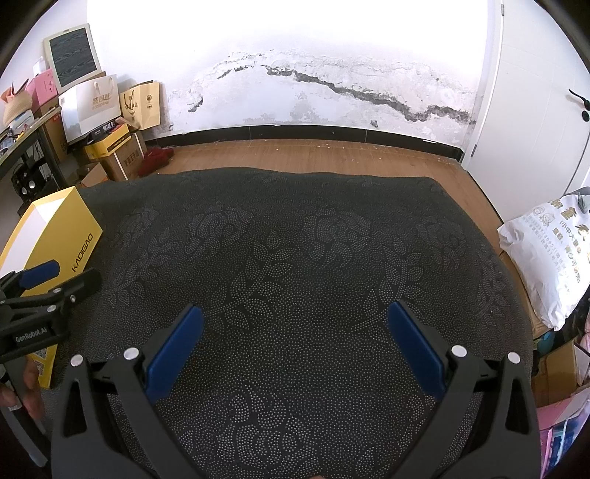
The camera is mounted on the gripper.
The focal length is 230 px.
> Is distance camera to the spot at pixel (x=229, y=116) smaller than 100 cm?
no
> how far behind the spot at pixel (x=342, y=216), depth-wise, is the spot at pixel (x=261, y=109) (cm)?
97.4 cm
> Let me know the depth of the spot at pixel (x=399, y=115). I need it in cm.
122.2 cm
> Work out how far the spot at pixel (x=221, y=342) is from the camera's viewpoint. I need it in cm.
19.9 cm
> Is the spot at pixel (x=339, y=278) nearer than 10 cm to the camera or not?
no
